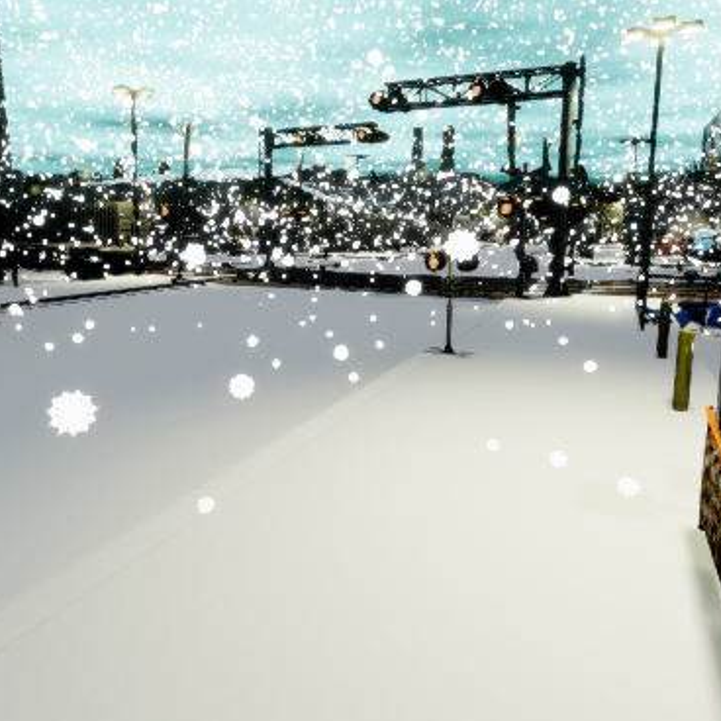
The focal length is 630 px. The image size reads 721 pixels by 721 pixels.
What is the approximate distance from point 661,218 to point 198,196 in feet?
164

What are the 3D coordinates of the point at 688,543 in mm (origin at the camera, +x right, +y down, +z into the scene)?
(2717, 1508, 5701)

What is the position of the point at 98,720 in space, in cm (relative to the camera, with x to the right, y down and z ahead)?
(-142, 192, 341)

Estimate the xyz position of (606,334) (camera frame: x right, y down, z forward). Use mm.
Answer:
(6181, -747, 16674)

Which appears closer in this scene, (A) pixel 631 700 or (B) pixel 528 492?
(A) pixel 631 700

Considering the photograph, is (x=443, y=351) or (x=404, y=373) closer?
(x=404, y=373)

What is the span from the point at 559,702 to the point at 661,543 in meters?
2.41

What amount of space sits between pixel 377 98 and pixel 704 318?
602 inches

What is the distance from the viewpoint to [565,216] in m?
24.8

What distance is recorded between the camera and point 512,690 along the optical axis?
12.6 ft

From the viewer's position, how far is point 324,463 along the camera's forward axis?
7.16m

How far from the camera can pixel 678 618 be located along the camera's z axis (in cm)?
465

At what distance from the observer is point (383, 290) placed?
28.9 metres

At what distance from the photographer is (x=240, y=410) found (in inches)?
392

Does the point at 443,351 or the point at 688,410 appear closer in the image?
the point at 688,410

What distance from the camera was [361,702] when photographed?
3656mm

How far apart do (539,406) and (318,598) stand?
6033 mm

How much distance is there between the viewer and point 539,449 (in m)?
7.88

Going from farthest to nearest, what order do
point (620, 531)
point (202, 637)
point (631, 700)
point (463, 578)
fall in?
point (620, 531)
point (463, 578)
point (202, 637)
point (631, 700)

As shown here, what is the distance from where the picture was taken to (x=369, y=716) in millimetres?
3586

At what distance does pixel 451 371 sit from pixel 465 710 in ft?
28.1

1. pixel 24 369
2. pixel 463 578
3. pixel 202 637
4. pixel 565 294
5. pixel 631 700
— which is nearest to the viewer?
pixel 631 700

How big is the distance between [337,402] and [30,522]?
4.61 metres
